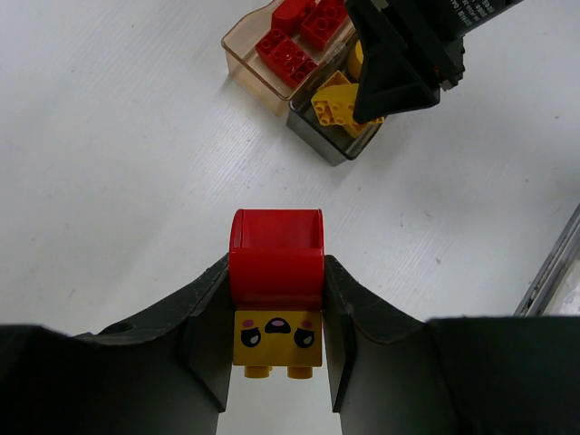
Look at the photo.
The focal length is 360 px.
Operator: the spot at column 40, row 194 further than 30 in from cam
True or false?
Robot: false
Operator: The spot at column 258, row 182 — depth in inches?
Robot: ~14.9 in
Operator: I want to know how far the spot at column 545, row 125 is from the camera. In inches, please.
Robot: ~16.9 in
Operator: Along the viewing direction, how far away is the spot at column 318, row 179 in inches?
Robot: ~15.2 in
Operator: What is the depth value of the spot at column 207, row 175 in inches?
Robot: ~14.6 in
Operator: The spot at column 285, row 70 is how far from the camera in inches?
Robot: ~14.4 in
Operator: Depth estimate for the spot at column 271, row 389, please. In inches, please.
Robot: ~14.8 in
